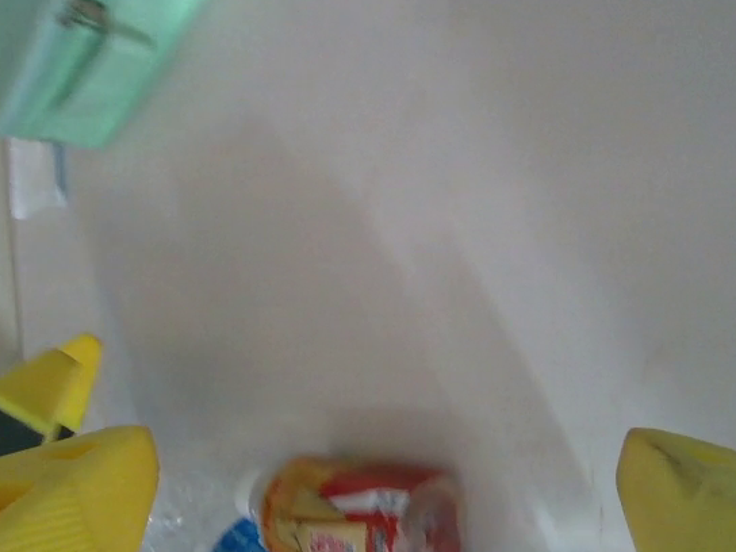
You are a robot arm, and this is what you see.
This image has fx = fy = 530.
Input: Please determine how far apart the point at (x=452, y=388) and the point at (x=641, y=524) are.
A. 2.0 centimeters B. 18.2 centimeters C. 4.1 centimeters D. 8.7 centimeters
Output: B
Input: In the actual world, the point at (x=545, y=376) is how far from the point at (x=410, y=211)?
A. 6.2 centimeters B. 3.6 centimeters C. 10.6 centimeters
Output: C
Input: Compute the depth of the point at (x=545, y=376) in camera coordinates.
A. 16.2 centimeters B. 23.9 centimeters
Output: B
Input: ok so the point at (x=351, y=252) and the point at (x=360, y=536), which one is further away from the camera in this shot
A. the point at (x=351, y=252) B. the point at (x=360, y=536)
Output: A
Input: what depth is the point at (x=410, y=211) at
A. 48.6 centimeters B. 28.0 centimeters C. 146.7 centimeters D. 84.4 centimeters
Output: B
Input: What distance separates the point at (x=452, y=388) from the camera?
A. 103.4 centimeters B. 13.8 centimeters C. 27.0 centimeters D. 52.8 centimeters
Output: C
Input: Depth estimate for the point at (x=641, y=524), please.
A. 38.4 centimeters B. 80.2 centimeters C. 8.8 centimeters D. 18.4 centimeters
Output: C
